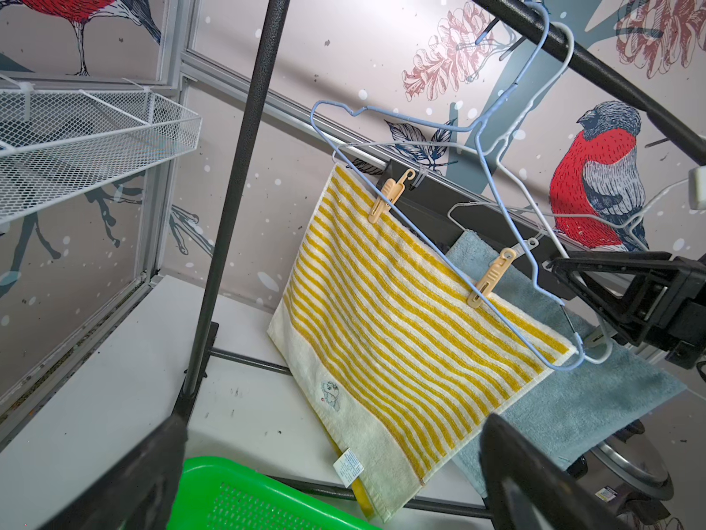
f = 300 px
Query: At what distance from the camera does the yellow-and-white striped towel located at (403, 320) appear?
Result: 378 mm.
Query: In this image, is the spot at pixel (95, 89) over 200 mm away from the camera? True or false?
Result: True.
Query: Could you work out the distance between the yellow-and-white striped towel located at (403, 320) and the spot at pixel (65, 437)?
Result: 454 mm.
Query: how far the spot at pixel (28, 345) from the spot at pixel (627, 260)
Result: 771 mm.
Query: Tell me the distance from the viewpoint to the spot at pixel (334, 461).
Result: 505 mm.
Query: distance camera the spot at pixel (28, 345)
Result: 408 mm.
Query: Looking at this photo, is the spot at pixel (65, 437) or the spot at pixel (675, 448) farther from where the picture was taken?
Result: The spot at pixel (675, 448).
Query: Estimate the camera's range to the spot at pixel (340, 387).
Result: 472 mm.
